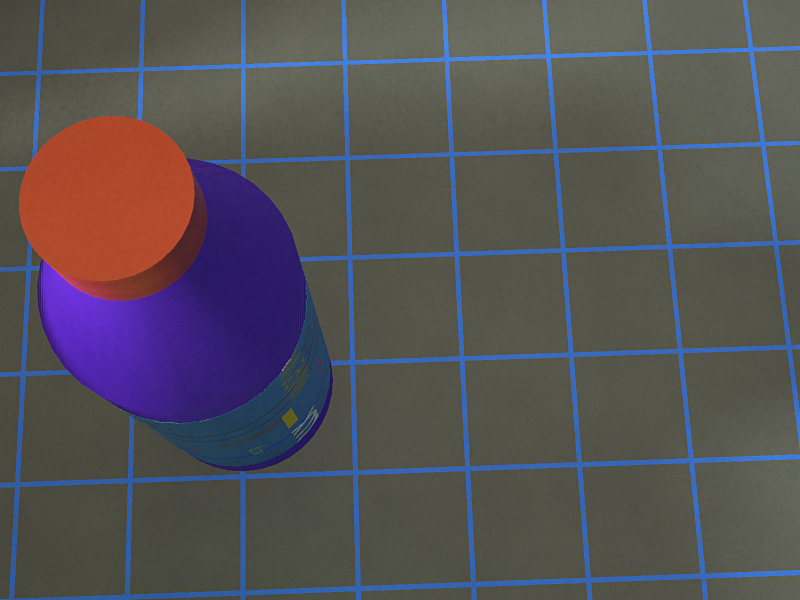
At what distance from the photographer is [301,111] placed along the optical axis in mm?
381

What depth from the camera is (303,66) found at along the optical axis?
385mm

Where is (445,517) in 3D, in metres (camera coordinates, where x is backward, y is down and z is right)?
(-0.346, 0.068, 0.014)

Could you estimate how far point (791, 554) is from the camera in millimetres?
343

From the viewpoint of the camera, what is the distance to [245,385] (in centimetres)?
23.6

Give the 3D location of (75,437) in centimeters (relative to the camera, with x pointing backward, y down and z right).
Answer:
(-35.2, 4.4, -10.3)

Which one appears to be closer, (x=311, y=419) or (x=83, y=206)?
(x=83, y=206)

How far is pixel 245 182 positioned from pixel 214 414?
0.052 m

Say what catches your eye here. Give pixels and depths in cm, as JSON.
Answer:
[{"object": "bottle", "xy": [175, 293], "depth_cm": 20.7}]

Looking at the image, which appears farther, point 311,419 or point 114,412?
point 114,412

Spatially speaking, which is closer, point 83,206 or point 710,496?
point 83,206

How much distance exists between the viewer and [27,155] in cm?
37.7

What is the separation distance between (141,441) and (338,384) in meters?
0.065

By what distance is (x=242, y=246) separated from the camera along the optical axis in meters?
0.220

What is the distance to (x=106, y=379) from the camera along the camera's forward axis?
227 millimetres

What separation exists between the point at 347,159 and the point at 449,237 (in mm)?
44

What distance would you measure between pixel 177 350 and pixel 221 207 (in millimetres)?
29

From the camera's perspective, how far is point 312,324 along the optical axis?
274 mm
